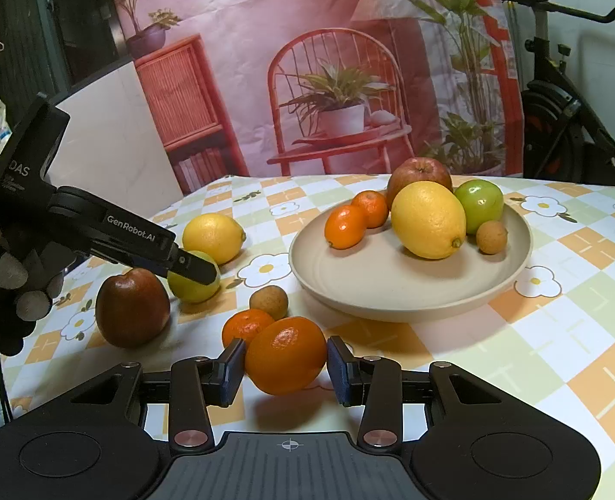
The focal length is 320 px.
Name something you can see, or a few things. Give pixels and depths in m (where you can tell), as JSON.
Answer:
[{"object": "small brown fruit", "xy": [269, 300], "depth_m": 0.215}, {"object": "plate", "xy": [387, 299]}]

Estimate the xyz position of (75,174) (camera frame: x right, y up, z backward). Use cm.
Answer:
(-95.2, 33.1, -105.4)

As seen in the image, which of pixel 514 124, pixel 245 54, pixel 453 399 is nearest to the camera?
pixel 453 399

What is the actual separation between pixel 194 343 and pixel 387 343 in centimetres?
14.2

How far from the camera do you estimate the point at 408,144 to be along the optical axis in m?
0.950

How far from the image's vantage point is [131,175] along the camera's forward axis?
1.111 m

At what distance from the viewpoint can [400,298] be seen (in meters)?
0.210

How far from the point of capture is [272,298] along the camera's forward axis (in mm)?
217

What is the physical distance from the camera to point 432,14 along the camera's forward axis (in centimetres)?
75.7

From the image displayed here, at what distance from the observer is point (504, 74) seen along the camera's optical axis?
0.858 m

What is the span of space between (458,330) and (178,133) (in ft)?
2.877

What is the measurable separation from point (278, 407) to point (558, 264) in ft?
0.746

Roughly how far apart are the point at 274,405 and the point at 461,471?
0.136m

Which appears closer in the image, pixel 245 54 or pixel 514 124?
pixel 245 54

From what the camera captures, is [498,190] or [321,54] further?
[321,54]

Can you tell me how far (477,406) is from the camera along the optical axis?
0.205 ft

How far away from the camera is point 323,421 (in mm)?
146

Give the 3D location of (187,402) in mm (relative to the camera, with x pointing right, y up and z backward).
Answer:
(-29, -37, -68)
